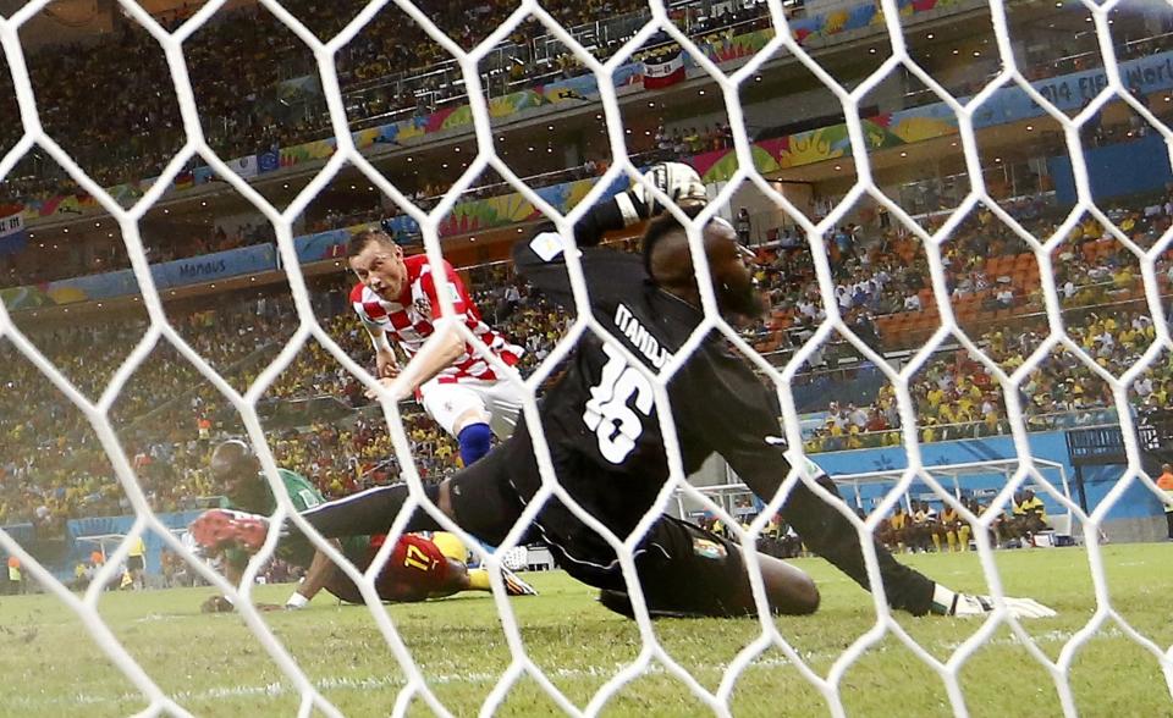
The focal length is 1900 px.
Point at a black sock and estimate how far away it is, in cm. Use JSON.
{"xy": [369, 513], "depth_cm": 468.9}
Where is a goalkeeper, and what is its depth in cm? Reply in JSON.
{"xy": [631, 438], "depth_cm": 441.9}
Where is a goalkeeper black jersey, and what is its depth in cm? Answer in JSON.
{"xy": [626, 396], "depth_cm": 445.0}
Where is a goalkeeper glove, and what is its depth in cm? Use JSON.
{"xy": [984, 605], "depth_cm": 427.8}
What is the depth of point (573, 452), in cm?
445.8
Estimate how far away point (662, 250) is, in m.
4.304
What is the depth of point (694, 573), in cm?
443.7
